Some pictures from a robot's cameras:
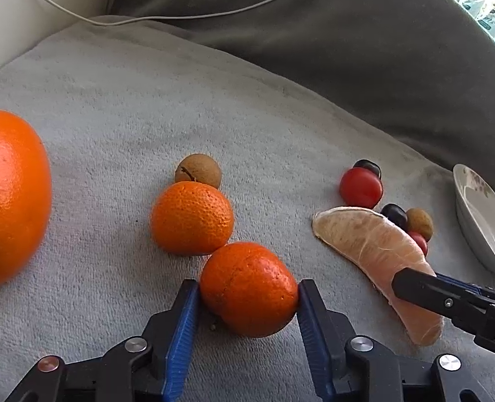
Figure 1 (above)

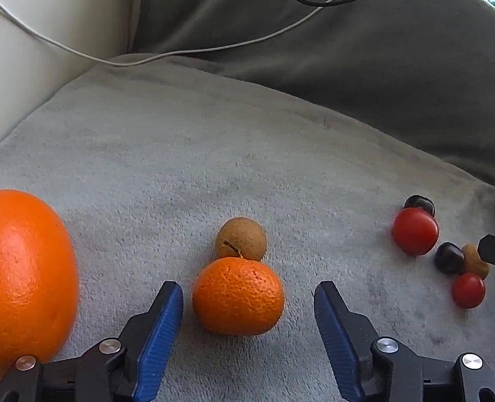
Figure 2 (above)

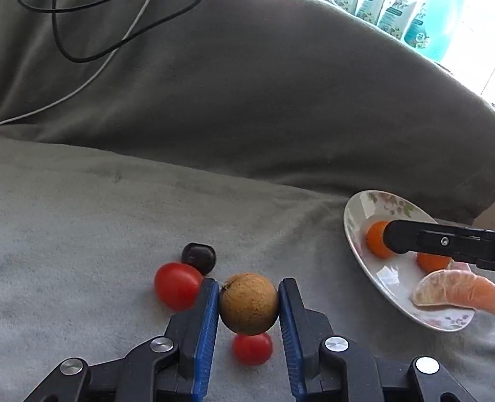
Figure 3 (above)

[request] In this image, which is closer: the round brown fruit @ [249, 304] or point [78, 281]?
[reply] The round brown fruit @ [249, 304]
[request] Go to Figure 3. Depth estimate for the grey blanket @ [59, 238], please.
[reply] About 7.4 inches
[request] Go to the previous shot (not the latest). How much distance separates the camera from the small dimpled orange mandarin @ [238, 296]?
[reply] About 4.2 inches
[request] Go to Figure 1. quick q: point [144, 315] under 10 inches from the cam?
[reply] Yes
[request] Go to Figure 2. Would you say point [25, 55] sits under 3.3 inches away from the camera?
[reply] No
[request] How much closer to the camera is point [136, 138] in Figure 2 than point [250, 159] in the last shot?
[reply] 6.0 inches
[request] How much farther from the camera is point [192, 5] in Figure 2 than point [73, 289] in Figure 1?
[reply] 6.1 inches
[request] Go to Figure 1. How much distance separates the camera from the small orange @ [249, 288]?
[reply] About 4.2 inches
